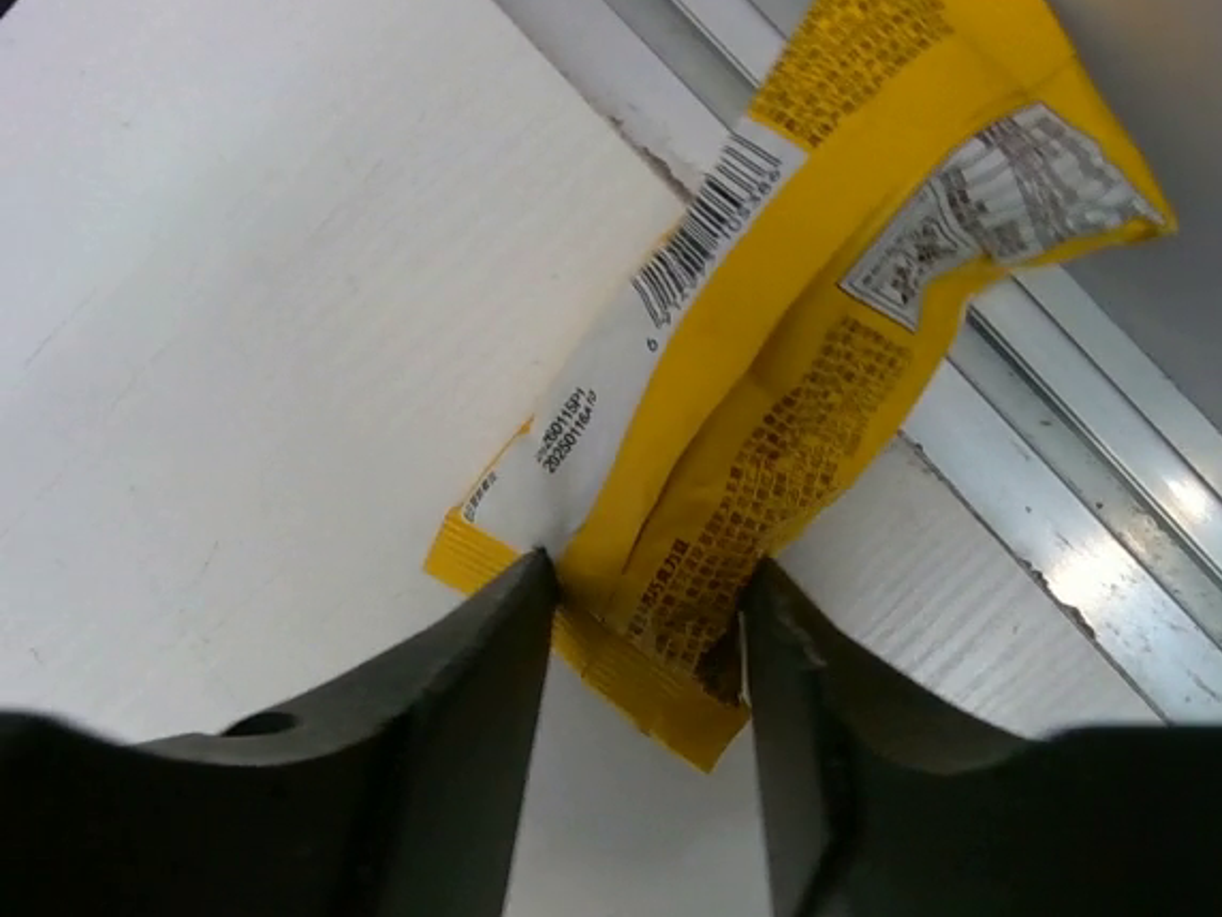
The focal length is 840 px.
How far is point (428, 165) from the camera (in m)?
0.147
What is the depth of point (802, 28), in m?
0.114
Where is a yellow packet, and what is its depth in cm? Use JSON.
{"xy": [928, 146], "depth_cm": 11.2}
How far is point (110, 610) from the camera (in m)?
0.158
